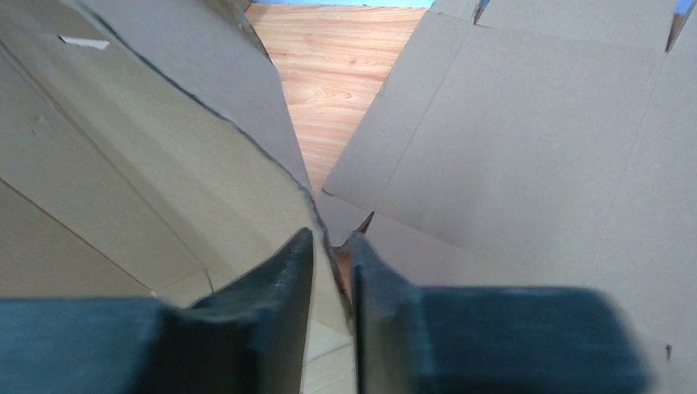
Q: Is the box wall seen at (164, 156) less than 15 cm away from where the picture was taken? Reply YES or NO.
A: NO
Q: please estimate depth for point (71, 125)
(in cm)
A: Approximately 23 cm
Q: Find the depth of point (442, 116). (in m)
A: Approximately 0.37 m
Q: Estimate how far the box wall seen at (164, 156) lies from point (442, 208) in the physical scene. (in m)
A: Approximately 0.23 m
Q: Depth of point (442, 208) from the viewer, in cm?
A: Approximately 33 cm
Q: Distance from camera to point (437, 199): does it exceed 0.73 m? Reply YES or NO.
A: NO
